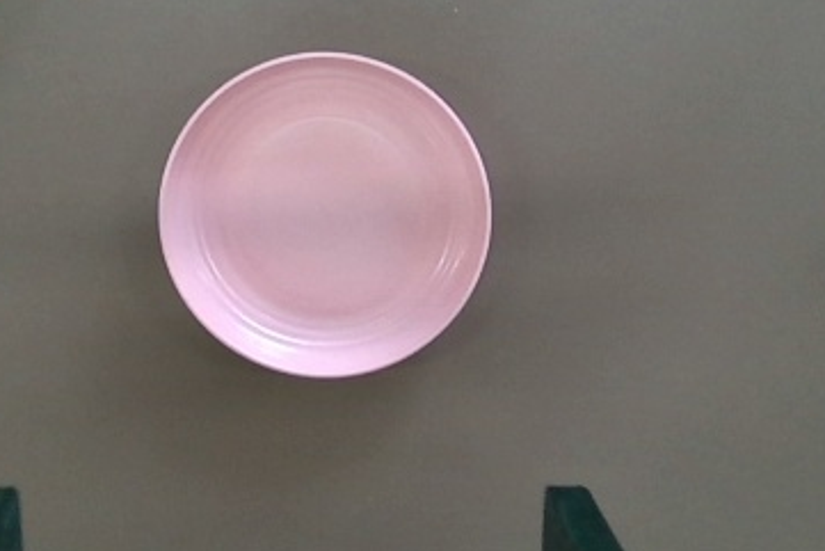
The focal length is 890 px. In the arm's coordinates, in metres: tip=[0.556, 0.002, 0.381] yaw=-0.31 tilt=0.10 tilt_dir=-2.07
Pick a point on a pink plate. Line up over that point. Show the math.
Pink plate: at (325, 197)
Where the gripper would land: (336, 155)
Offset right in the picture ≈ -0.006 m
Offset up in the picture ≈ -0.026 m
Picture right, in the arm's axes = (cos(yaw), sin(yaw)) = (cos(-0.31), sin(-0.31)) = (0.952, -0.305)
Picture up, in the arm's axes = (-sin(yaw), cos(yaw)) = (0.305, 0.952)
Move = offset right * picture right + offset up * picture up = -0.006 * (0.952, -0.305) + (-0.026) * (0.305, 0.952) = (-0.014, -0.023) m
Goal = tip + move = (0.556, 0.002) + (-0.014, -0.023) = (0.542, -0.021) m
Distance to move = sqrt((-0.014)^2 + (-0.023)^2) = 0.027 m
Lined up before the move (within 0.02 m)? 0.027 >= 0.02, so no
